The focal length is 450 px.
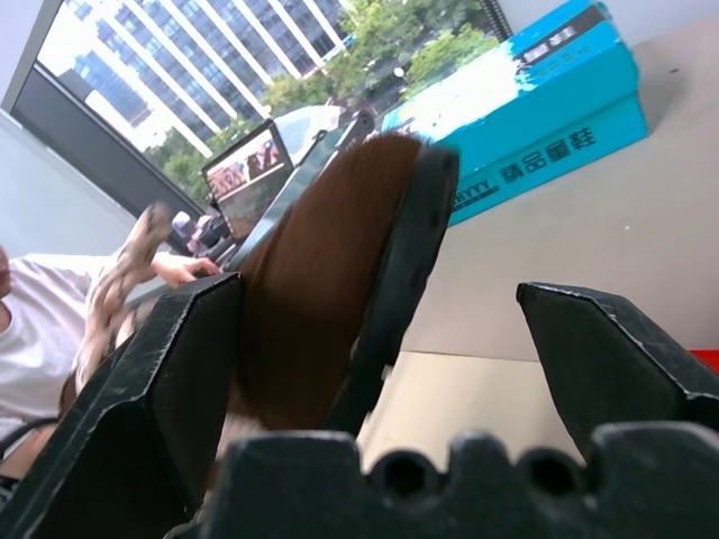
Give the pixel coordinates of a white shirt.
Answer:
(34, 319)

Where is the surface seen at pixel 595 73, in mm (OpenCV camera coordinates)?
(180, -146, 328)

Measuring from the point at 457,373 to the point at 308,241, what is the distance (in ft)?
0.81

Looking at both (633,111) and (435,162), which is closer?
(435,162)

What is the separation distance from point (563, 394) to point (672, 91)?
406 mm

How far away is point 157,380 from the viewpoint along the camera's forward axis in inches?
2.31

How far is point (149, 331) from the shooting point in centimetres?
6.7

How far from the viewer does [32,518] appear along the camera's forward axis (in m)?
0.05

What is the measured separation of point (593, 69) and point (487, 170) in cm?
11.2

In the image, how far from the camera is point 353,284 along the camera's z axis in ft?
0.31

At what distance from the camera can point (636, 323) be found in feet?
0.23

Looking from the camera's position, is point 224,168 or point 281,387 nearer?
point 281,387

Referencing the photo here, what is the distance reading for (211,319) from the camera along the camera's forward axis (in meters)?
0.08

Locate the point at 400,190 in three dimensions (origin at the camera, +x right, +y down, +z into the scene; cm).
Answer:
(0.9, -1.6, 9.2)

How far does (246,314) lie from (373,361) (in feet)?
0.10

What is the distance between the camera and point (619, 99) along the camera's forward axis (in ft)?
1.12

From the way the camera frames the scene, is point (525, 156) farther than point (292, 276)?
Yes

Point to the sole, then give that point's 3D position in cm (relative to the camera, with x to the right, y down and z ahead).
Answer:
(387, 263), at (0.6, -0.1, 8.8)

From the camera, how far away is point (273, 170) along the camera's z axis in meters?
0.87
